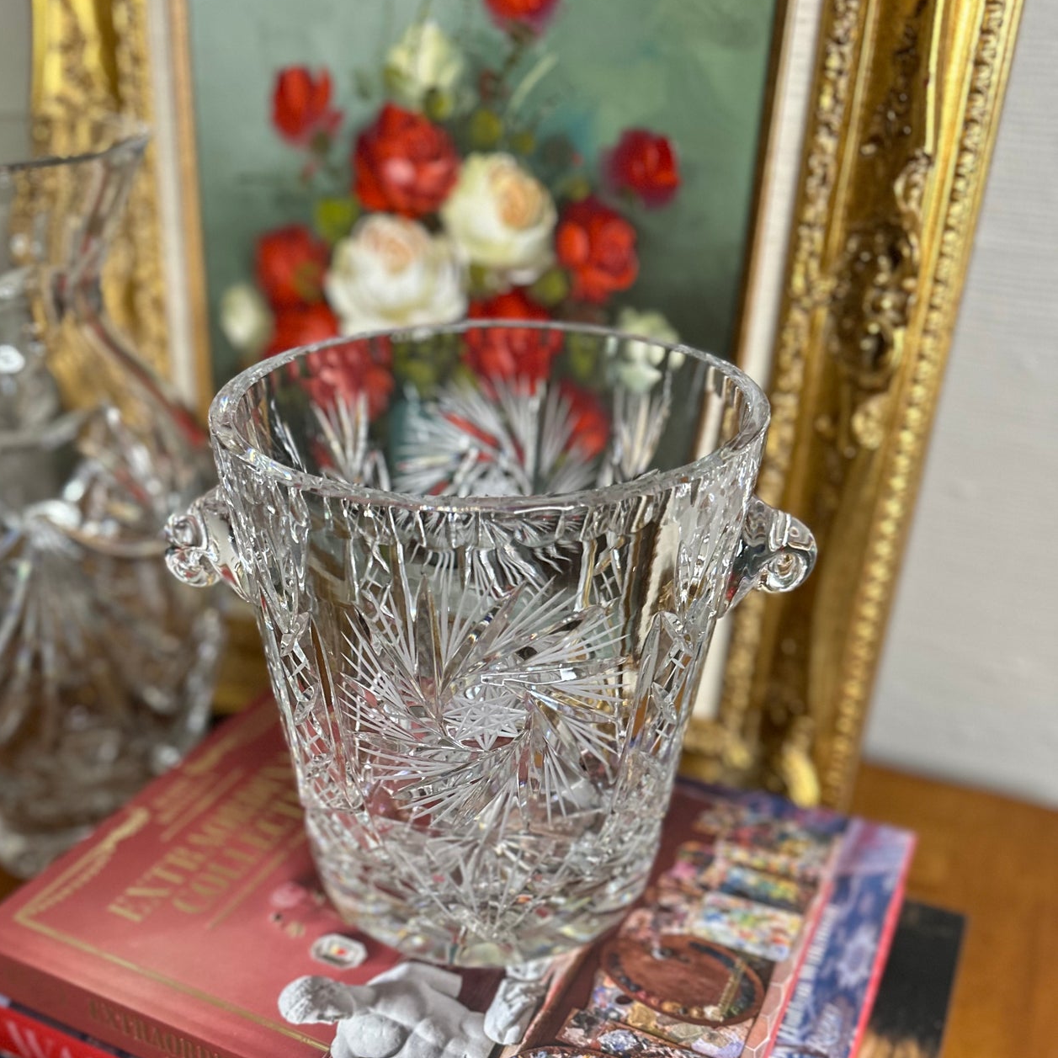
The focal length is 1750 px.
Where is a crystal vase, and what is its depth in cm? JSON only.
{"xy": [486, 609], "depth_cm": 52.8}
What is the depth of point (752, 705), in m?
0.77
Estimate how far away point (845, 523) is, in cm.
69.7
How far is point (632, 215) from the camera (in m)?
0.68
